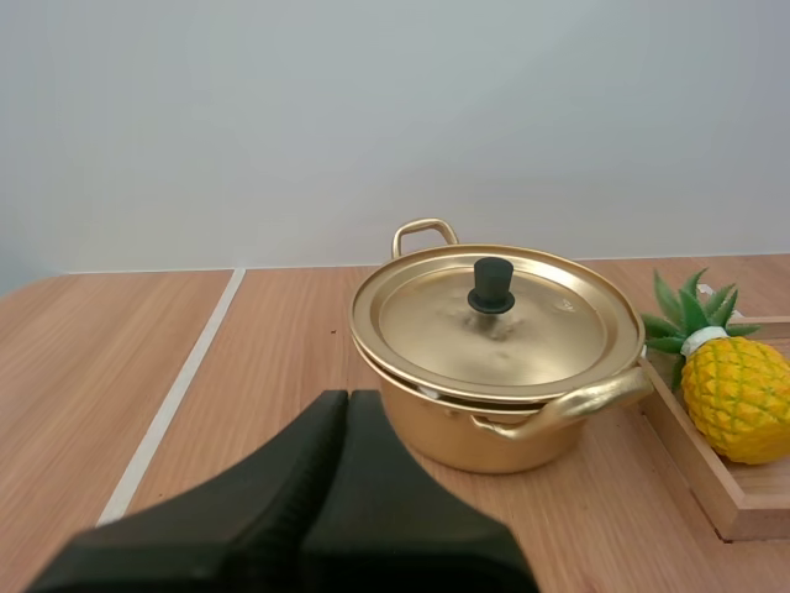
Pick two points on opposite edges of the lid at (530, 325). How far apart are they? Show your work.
Real size ~ 16.3 cm
Opposite edges: (352, 315), (643, 332)
Size in the image = sqrt((643 - 352)**2 + (332 - 315)**2) = 291 px
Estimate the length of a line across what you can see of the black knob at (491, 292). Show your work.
Real size ~ 3.2 cm
Opposite edges: (491, 257), (491, 313)
Size in the image = 313 - 257 = 56 px
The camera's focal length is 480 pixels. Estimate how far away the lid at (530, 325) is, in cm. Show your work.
Depth = focal length * real size / size in the image = 480 * 16.3 / 291 = 26.9 cm
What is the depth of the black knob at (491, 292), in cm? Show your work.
Depth = focal length * real size / size in the image = 480 * 3.2 / 56 = 27.4 cm
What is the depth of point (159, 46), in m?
0.383
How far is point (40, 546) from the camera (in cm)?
23.9
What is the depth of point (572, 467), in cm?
27.5
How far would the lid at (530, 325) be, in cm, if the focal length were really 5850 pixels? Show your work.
Depth = focal length * real size / size in the image = 5850 * 16.3 / 291 = 327.7 cm
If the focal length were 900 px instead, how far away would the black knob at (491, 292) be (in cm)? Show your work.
Depth = focal length * real size / size in the image = 900 * 3.2 / 56 = 51.4 cm
